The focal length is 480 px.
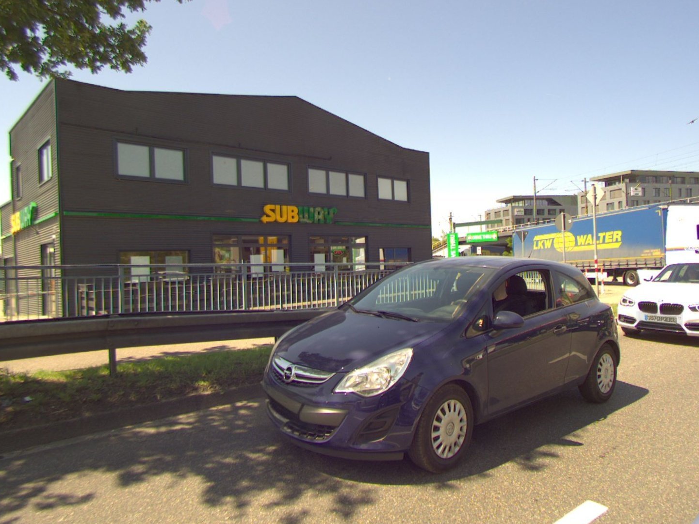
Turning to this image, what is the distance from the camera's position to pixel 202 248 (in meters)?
17.2

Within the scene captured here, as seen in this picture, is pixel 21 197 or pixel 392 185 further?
pixel 392 185

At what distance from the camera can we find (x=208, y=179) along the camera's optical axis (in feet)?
57.0

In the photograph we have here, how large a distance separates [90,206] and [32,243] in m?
4.04

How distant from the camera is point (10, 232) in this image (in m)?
18.7

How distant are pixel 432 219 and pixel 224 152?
1272 cm

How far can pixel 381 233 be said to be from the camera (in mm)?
23505

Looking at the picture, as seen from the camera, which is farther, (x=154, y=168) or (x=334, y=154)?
(x=334, y=154)

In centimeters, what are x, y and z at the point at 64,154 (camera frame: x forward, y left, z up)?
(1421, 847, 306)

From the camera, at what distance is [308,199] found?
2045 cm

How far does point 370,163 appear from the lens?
75.7 feet

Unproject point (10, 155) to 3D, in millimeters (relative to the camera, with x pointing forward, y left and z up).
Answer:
(19262, 13646, 4110)

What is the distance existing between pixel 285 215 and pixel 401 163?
26.2 feet

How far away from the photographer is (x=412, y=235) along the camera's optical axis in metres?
25.1

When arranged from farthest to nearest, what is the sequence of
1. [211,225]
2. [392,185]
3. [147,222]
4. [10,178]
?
[392,185] → [10,178] → [211,225] → [147,222]

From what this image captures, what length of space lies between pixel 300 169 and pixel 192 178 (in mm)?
4844

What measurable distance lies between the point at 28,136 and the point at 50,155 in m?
3.34

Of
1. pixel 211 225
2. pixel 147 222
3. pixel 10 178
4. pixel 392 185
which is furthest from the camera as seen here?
pixel 392 185

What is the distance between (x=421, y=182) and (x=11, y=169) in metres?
18.6

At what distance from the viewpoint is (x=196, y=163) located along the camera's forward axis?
17080 mm

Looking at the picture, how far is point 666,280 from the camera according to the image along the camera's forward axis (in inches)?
366

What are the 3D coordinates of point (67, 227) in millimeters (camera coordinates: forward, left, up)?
(14214, 8343, 973)

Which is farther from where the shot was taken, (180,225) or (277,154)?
(277,154)
